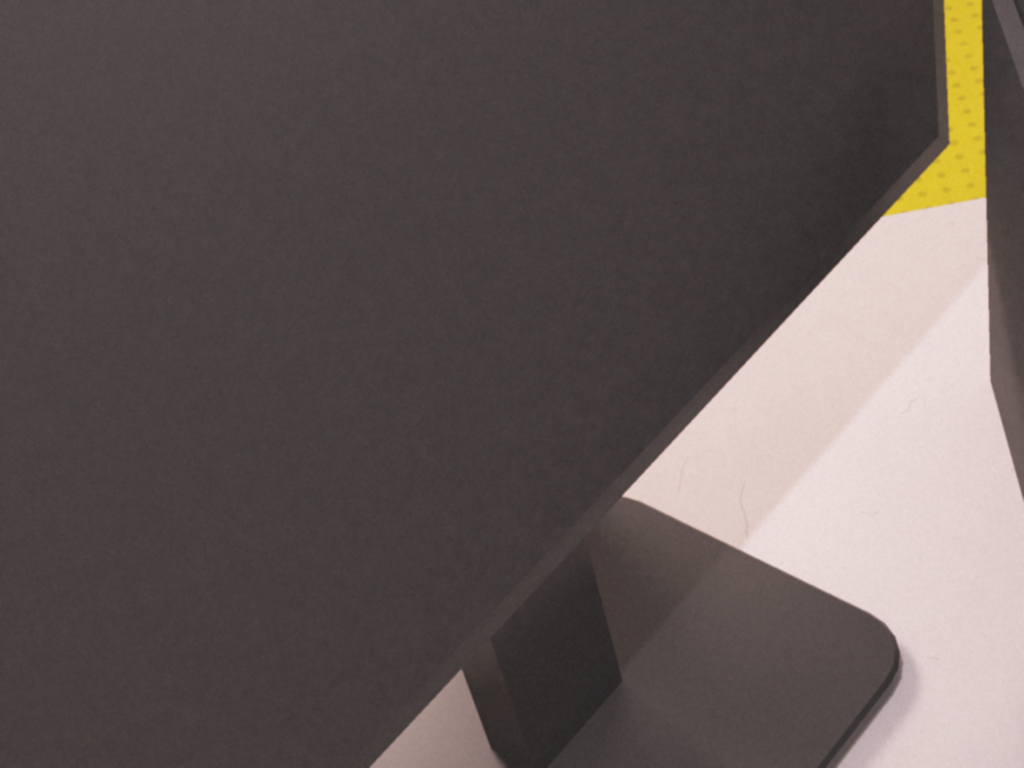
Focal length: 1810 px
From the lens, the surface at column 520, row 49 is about 529 mm away.
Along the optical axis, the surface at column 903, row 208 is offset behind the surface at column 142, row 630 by 1434 mm.
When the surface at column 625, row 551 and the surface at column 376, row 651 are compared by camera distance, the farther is the surface at column 625, row 551.
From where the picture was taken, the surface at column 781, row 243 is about 688 mm away.
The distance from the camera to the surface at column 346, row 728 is 583 mm.
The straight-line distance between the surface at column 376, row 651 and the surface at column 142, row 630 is 106 mm.
